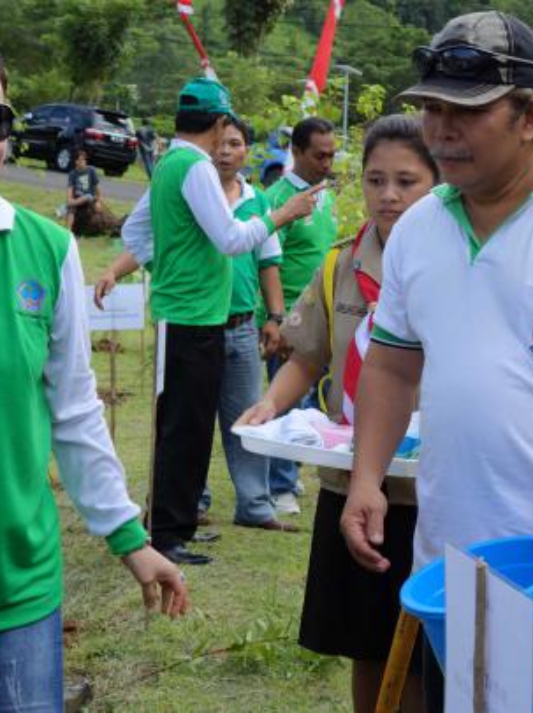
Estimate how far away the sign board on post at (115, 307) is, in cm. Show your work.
Edges: (88, 304), (146, 304)
Actual span ≈ 28.5 cm
Span in pixels = 146 - 88 = 58 px
Focal length ≈ 1500 px
Distance = focal length × actual span / span in pixels = 1500 × 28.5 / 58 = 737.1 cm
